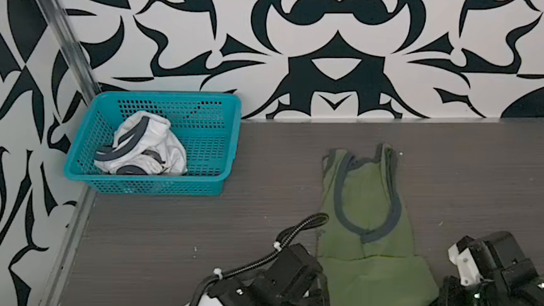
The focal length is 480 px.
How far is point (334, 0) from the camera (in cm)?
103.6
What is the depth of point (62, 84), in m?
1.077
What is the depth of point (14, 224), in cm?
90.4
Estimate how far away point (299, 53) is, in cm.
111.5
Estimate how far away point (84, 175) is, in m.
1.052
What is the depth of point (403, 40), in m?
1.111
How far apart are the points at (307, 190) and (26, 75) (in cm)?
62.4
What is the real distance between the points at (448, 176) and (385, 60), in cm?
31.6
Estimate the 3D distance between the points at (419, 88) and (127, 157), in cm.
71.6
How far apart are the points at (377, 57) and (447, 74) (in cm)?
18.2
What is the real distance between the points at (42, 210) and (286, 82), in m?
0.615
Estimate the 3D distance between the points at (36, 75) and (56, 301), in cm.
46.1
